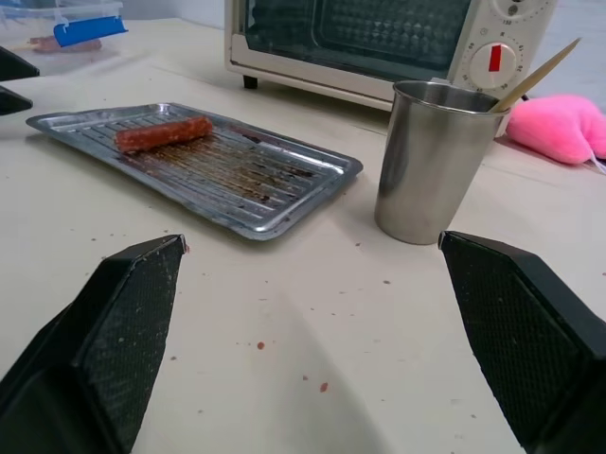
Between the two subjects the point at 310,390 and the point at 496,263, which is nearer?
the point at 496,263

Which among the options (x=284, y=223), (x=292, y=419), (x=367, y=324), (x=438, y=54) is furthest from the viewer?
(x=438, y=54)

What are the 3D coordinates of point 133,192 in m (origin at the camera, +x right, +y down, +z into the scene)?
(-0.117, -0.025, 0.263)

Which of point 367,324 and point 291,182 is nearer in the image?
point 367,324

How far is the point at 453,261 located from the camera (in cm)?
9.9

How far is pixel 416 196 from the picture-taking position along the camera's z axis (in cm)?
22.8

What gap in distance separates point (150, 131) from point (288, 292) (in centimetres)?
18.8

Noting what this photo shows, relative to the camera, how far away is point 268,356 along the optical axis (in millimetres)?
162

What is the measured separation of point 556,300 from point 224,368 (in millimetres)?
126

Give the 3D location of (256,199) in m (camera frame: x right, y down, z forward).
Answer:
(-0.030, -0.020, 0.266)

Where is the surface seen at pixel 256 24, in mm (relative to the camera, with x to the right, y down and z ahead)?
(-51, -245, 445)

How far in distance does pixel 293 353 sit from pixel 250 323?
1.03 inches

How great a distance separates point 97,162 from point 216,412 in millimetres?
233

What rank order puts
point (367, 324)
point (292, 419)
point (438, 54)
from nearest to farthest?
point (292, 419) → point (367, 324) → point (438, 54)

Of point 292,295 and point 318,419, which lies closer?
point 318,419

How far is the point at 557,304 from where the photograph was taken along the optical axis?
64 millimetres

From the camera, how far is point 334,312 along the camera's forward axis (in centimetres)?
18.8

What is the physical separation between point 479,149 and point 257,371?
17.0cm

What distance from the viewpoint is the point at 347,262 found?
225 millimetres

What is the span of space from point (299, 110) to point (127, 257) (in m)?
0.413

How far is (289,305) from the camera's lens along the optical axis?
0.190 m

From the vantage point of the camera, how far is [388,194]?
0.240m

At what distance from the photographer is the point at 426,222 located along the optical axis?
9.32 inches
